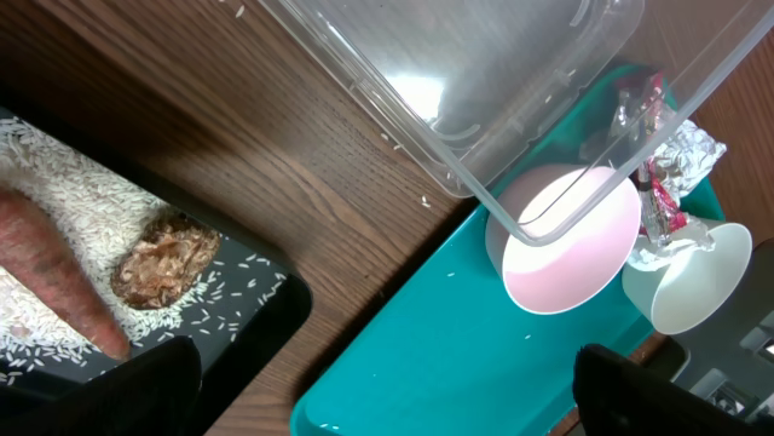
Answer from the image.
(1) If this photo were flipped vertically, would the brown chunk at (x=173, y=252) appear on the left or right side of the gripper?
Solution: left
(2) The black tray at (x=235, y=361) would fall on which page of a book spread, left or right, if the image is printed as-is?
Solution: left
